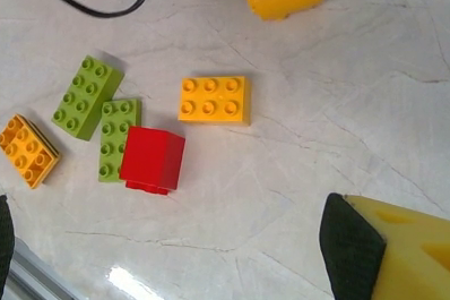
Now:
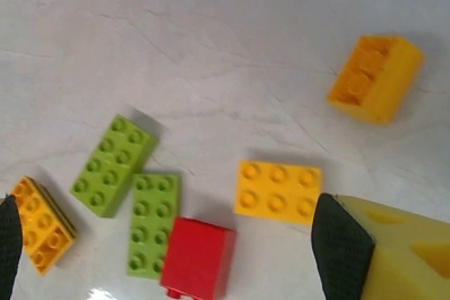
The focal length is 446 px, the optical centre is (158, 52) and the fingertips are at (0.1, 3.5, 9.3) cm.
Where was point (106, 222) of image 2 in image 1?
[82, 143]
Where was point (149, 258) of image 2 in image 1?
[115, 165]
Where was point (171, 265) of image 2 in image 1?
[127, 162]
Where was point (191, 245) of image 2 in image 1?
[142, 145]
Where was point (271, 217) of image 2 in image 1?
[206, 119]
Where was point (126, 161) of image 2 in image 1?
[94, 90]
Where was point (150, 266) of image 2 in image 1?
[116, 171]
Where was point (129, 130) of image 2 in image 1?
[96, 66]
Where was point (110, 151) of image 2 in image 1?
[81, 84]
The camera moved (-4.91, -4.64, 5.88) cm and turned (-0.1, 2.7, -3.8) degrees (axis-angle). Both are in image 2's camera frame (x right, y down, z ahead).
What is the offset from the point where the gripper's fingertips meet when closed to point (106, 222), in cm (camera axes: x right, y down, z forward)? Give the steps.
Same point in image 1: (82, 143)
Lens distortion: small
Without the rotation = (82, 143) rotated by (0.1, -2.7, 3.8) degrees = (54, 137)
Disparity in y = 137 - 222 = -85 px
Pixels from centre = 137 - 52 = 85 px
Depth = (focal length * move down - pixels from centre * move ahead) / disparity = (446 * (-4.64) - 85 * 5.88) / (-85) = (-2069.44 - 499.8) / (-85) = -2569.24 / (-85) = 30.2 cm
Right of the camera = (x - centre x) * depth / focal length = (106 - 158) * 30.2 / 446 = -3.5 cm
Down from the camera = (y - centre y) * depth / focal length = (222 - 52) * 30.2 / 446 = 11.5 cm
Offset = (right, down, depth) - fingertips = (-3.5, 11.5, 30.2) - (0.1, 3.5, 9.3) = (-3.6, 8.0, 20.9) cm
Between the fingers? no
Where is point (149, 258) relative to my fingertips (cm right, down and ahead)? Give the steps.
Same point in image 1: (115, 165)
Lens distortion: small
Without the rotation = (115, 165) rotated by (0.1, -2.7, 3.8) degrees = (86, 161)
Disparity in y = 161 - 258 = -97 px
Pixels from centre = 161 - 52 = 109 px
Depth = (focal length * move down - pixels from centre * move ahead) / disparity = (446 * (-4.64) - 109 * 5.88) / (-97) = (-2069.44 - 640.92) / (-97) = -2710.36 / (-97) = 27.9 cm
Right of the camera = (x - centre x) * depth / focal length = (149 - 158) * 27.9 / 446 = -0.6 cm
Down from the camera = (y - centre y) * depth / focal length = (258 - 52) * 27.9 / 446 = 12.9 cm
Offset = (right, down, depth) - fingertips = (-0.6, 12.9, 27.9) - (0.1, 3.5, 9.3) = (-0.7, 9.4, 18.6) cm
Between the fingers? no
